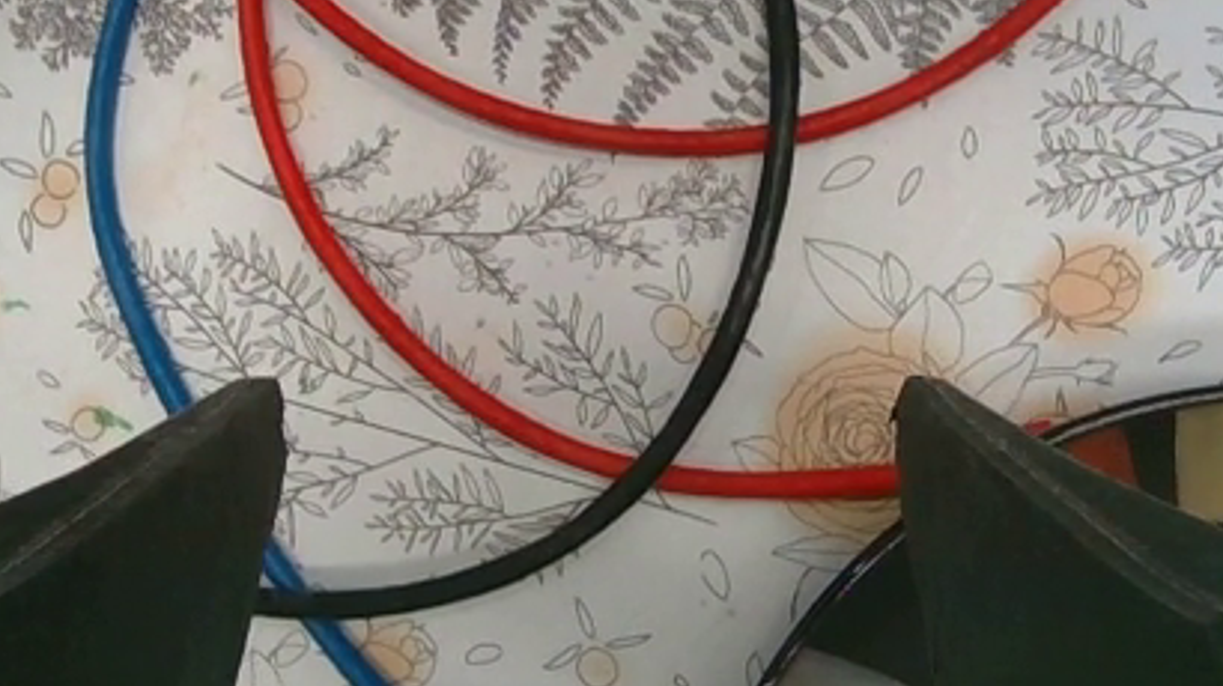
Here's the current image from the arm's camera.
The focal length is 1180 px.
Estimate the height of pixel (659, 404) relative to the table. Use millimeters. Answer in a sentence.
Its height is 0 mm.

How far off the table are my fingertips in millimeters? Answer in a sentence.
The tips are 108 mm up.

